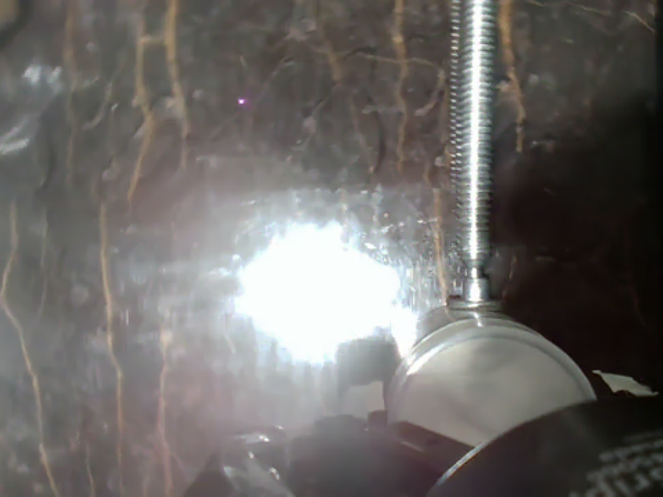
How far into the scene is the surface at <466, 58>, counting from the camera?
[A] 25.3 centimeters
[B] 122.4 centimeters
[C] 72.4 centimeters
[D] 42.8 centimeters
[A]
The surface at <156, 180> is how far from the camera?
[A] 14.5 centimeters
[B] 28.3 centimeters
[B]
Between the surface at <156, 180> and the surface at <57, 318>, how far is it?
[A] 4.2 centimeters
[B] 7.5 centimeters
[B]
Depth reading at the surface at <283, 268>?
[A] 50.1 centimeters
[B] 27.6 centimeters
[B]
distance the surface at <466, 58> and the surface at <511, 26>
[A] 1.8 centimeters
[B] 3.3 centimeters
[B]
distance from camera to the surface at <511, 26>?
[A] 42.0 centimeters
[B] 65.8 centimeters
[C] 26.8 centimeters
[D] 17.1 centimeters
[C]
